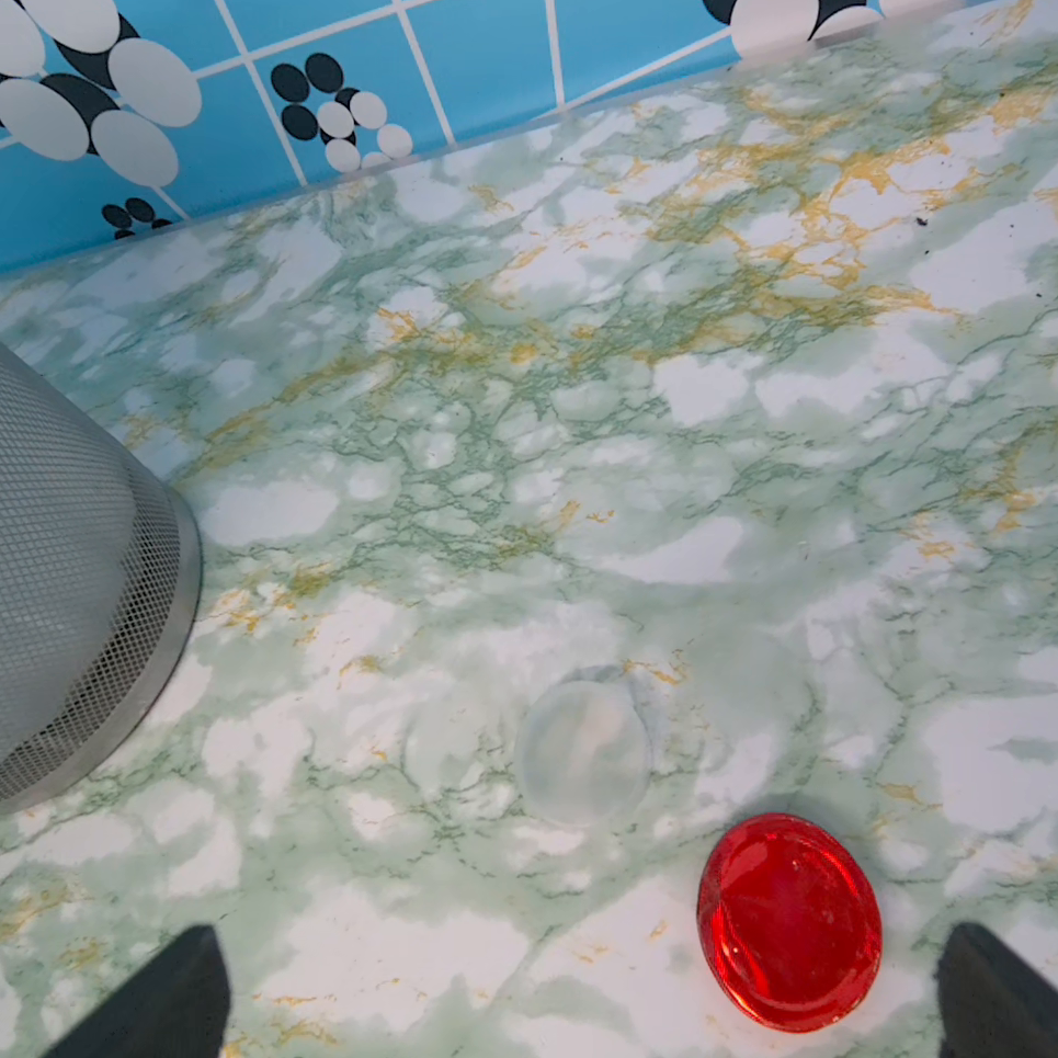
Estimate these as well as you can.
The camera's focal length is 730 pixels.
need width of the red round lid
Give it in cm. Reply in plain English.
The red round lid is approximately 6.0 cm in width.

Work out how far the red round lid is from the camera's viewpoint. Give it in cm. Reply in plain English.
From the lens, the red round lid is about 25.6 cm away.

